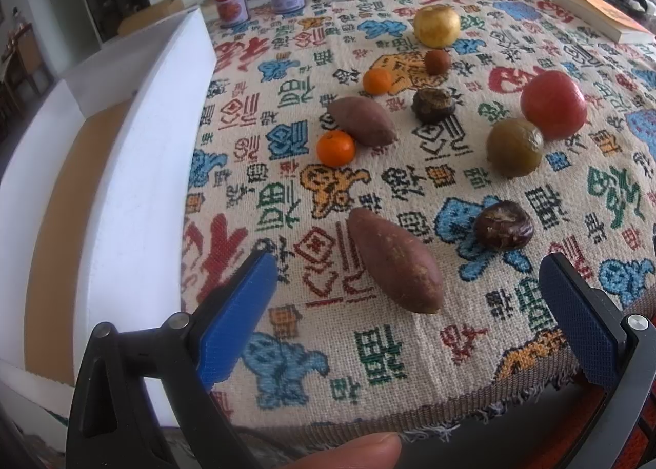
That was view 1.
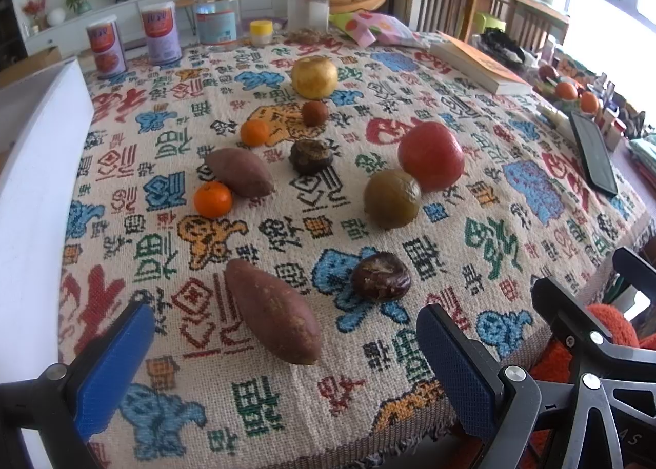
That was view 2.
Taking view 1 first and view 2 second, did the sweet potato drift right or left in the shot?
left
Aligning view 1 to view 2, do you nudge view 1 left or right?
left
